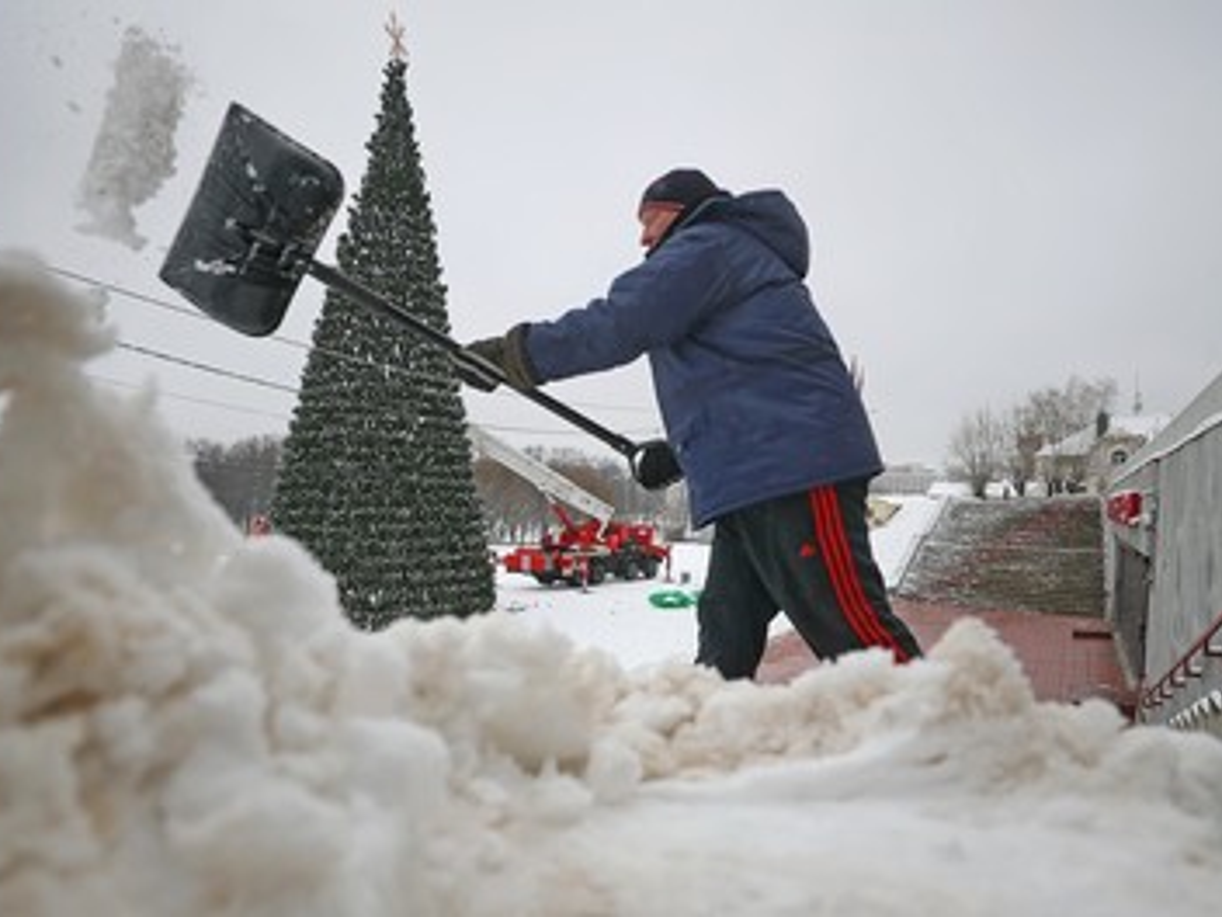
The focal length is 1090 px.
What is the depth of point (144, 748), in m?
1.13
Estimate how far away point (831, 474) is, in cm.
223.1
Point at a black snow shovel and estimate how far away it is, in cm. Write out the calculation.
Position in the image: (279, 251)
Endpoints: (203, 189), (675, 481)
Size in the image = √((675 - 203)² + (481 - 189)²) = 555 px
Actual size ≈ 132.0 cm
Distance = focal length × actual size / size in the image = 1090 × 132.0 / 555 = 259.2 cm
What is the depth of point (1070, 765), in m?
1.37
